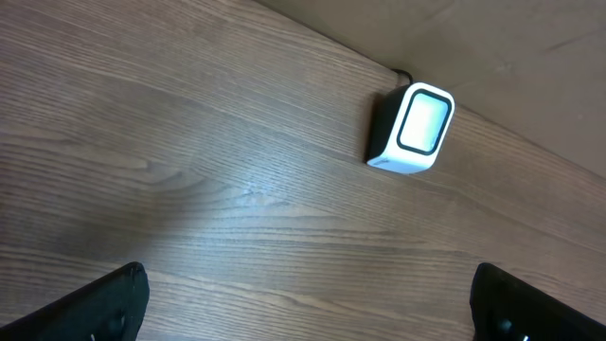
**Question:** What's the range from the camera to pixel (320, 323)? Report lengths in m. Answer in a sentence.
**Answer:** From the viewpoint of this photo, pixel (320, 323) is 0.443 m away.

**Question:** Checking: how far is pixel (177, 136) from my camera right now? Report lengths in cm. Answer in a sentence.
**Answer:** Pixel (177, 136) is at a depth of 38.4 cm.

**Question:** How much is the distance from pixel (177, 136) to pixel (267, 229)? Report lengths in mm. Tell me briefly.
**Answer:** Straight-line distance, pixel (177, 136) to pixel (267, 229): 168 mm.

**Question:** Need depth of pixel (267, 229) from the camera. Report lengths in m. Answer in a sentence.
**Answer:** The depth of pixel (267, 229) is 0.421 m.

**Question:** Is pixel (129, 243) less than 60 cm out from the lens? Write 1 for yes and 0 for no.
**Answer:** 1

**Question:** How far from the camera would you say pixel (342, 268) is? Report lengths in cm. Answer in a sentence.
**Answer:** Pixel (342, 268) appears at a camera distance of 46.0 cm.

